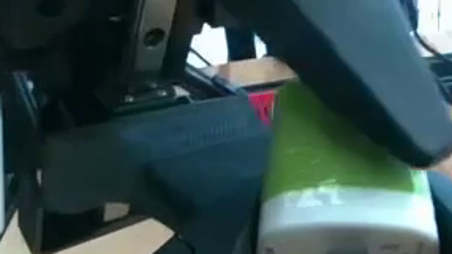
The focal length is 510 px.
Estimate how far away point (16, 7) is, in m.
0.115
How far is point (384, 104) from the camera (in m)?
0.086
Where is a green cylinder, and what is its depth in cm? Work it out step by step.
Location: (342, 172)
Endpoints: (257, 226), (439, 248)
Apparent size = sqrt((439 - 257)^2 + (248 - 226)^2) = 183 px
Physical size: about 2.9 cm
Distance = focal length * physical size / apparent size = 510 * 2.9 / 183 = 8.1 cm
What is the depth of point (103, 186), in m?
0.133
